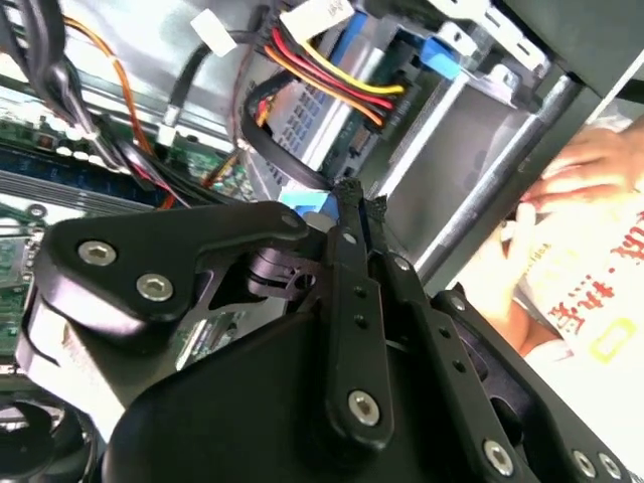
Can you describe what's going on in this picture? A black mechanical gripper is reaching into an open metal case full of circuit boards, cables and blue plastic parts. Its jaws are close together near a black cable and a bundle of colored wires. On the right, a person's hands and a white item with red writing can be seen outside the case.
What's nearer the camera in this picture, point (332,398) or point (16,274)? point (332,398)
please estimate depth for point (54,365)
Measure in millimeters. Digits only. 74
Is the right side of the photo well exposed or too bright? It is too bright, with the white areas there looking washed out.
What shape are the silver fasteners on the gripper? They are round.
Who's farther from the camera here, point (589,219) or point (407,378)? point (589,219)
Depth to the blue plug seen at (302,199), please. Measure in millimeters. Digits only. 182
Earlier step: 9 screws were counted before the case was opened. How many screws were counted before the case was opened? 9 screws were counted.
